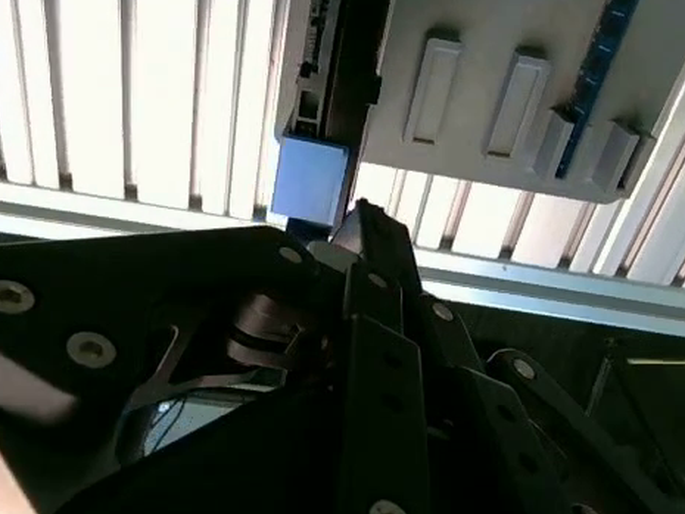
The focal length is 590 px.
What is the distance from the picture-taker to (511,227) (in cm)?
36.9

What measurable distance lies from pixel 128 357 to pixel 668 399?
152.9cm

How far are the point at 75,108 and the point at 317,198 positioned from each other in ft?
0.710

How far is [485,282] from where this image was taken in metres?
0.389

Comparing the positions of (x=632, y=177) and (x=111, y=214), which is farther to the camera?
(x=111, y=214)

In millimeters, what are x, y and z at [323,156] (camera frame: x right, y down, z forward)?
(-6, -30, 178)

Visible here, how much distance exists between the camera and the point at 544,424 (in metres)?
0.113

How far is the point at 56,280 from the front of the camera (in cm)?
8.3

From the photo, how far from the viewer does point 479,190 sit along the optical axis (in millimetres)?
354

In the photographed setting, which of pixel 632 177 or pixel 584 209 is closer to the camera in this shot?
pixel 632 177

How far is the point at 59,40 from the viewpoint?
0.313m

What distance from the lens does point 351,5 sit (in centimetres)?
16.1

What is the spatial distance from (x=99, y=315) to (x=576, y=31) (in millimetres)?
295

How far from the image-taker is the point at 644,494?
0.323ft

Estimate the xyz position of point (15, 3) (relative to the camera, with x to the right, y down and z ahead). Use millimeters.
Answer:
(-170, -132, 304)

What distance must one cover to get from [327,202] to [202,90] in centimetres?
17.7

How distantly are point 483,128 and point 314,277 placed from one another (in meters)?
0.234

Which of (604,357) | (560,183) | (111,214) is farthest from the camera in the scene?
(604,357)

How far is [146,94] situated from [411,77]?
0.147 metres

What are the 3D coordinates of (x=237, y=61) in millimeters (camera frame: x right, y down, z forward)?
(-57, -106, 318)

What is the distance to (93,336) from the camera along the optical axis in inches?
3.04

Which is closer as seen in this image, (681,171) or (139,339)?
(139,339)

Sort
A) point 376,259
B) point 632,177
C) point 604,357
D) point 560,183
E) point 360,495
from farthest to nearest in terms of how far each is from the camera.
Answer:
point 604,357 > point 560,183 > point 632,177 > point 376,259 > point 360,495
